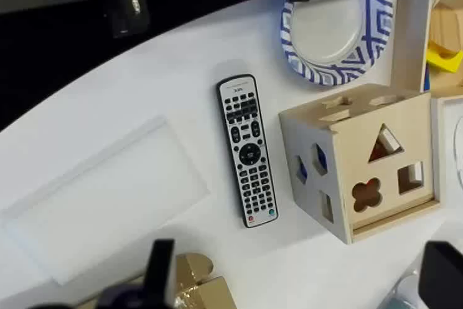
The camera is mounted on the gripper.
real length of the remote seen at x=239, y=99 (cm)? Number only.

20.3

Not the length, the width: how wide is the remote seen at x=239, y=99 (cm)? Number only.

4.9

Estimate the distance from the camera to the patterned paper plate seen at x=327, y=71. Use cm. Number only.

58.2

